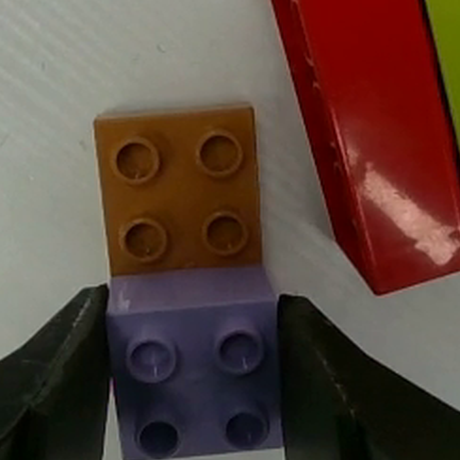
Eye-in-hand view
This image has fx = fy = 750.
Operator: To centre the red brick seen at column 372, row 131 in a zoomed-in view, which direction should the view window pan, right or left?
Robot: right
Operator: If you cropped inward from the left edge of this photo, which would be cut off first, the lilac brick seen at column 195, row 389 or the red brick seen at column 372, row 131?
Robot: the lilac brick
